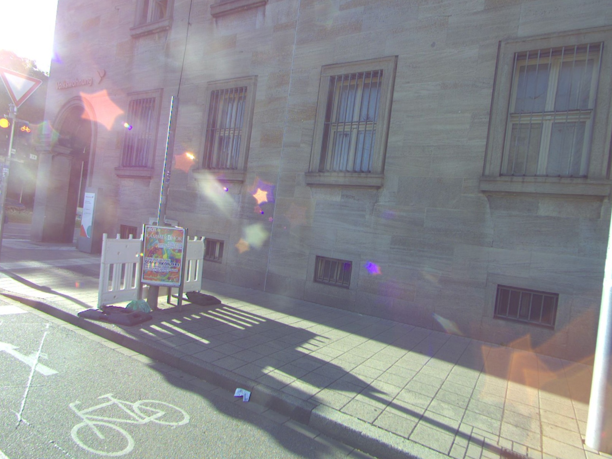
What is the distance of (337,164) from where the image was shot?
26.3ft

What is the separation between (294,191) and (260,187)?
0.92 metres

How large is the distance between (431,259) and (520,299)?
4.82 ft

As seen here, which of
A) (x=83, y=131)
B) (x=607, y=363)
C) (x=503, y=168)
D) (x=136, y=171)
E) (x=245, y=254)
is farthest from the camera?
(x=83, y=131)

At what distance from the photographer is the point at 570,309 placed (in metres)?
5.59

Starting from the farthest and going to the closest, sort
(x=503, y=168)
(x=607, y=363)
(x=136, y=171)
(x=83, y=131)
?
1. (x=83, y=131)
2. (x=136, y=171)
3. (x=503, y=168)
4. (x=607, y=363)

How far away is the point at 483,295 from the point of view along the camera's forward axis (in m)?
6.18

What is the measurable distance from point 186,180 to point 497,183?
730 cm

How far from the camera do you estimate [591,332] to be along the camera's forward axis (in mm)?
5466

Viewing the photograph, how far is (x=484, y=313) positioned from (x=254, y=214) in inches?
199

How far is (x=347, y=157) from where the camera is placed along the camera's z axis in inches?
313

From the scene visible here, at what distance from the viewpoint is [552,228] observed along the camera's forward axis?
19.0 ft

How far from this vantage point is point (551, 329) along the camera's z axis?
5829 mm

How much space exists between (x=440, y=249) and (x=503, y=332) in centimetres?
157

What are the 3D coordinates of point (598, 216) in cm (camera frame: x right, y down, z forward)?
(421, -18, 552)

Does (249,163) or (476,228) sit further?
(249,163)

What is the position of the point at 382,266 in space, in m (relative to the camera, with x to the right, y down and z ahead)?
(1.43, 0.67, 7.04)

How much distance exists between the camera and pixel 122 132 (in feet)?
37.3

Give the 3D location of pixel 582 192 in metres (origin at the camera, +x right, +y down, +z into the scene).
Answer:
(3.99, -0.51, 5.55)

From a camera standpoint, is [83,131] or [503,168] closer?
[503,168]

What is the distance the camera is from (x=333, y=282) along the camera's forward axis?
7.76 metres

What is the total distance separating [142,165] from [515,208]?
9.43 m

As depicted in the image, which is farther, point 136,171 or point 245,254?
point 136,171
